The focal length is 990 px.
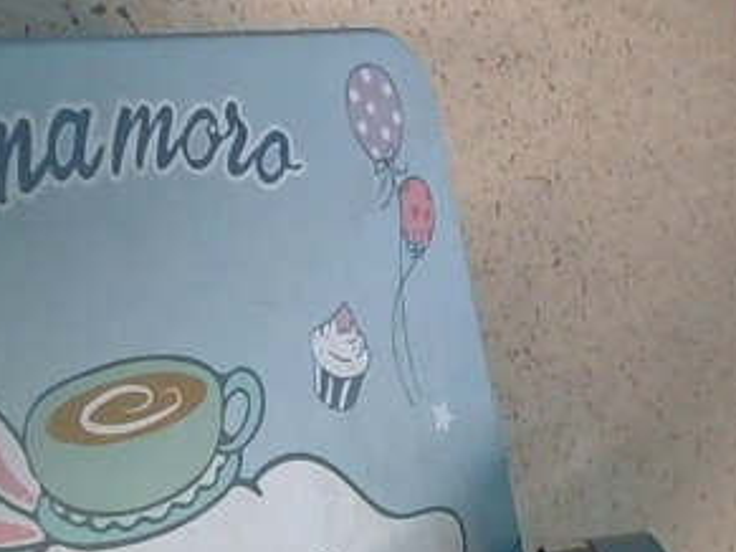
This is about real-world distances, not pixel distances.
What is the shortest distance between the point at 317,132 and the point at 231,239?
0.027 m

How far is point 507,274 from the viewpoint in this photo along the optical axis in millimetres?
345

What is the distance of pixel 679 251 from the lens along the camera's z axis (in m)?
0.471

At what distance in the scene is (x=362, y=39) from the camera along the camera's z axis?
0.560ft

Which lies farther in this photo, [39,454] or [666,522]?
[666,522]

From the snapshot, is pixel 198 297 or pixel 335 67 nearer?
pixel 198 297

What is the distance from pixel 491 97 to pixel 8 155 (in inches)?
9.97

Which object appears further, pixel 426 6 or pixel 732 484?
pixel 732 484

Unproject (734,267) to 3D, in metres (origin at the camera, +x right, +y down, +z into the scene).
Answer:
(0.203, -0.005, 0.531)

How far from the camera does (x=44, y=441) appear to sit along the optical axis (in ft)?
0.383

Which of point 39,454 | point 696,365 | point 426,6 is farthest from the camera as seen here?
point 696,365

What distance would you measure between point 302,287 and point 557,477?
0.231 m

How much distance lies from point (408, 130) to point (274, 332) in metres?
0.051

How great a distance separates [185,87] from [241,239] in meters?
0.023

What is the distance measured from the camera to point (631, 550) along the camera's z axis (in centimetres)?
18.4

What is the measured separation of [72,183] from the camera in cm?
12.3

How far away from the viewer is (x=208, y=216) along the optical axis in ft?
0.457

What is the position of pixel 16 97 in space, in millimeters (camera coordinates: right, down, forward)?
(-41, -21, 118)

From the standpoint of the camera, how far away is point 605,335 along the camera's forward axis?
400 millimetres

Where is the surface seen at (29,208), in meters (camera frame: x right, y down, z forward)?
(-0.040, -0.008, 0.118)

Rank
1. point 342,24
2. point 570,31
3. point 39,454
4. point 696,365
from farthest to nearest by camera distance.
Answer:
point 696,365 → point 570,31 → point 342,24 → point 39,454

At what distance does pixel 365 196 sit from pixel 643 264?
0.298 meters

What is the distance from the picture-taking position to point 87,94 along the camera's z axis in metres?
0.126
